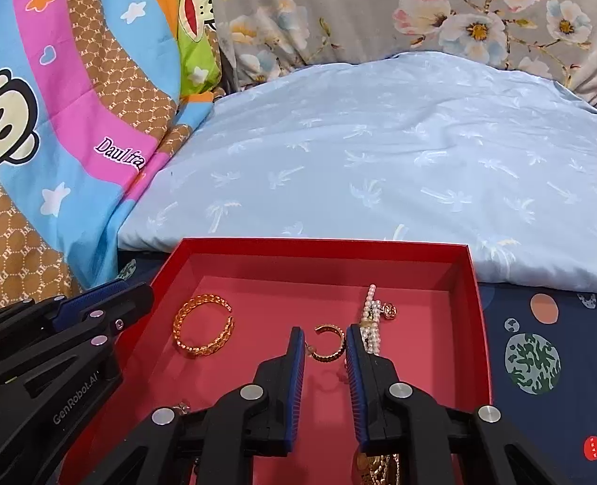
- Guess how far point (276, 409) is from the lens. Roughly is fine. Spell it out.
- seven centimetres
- Guess how far point (108, 293) is from the lens. Roughly is fine. Spell it out.
- fourteen centimetres
- Guess how far point (153, 135) is from the lens. Roughly is fine. Spell it out.
- forty-five centimetres
- Guess how far point (364, 60) is from the lens. Roughly is fine. Spell it out.
- eighty centimetres
- Guess how far point (181, 281) is from the lens. Roughly is fine. Spell it out.
- twenty-five centimetres
- Guess how far point (291, 403) is from the lens. Roughly is fine. Spell it out.
- seven centimetres
- Report the depth value at point (176, 75). Roughly is fine. Spell it out.
- fifty-three centimetres
- How much distance lies between point (364, 60) and point (276, 409), point to point? Roughly is fine. Spell it out.
- ninety-nine centimetres
